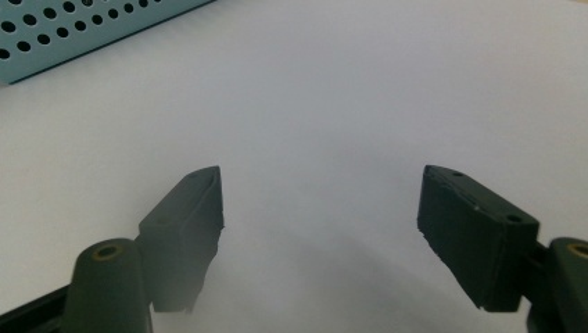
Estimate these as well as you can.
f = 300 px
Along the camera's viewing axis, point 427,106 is 19 cm out.
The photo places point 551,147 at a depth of 16 cm.
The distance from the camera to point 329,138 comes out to 18 cm.
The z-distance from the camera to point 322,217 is 14 cm.
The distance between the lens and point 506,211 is 7 cm.
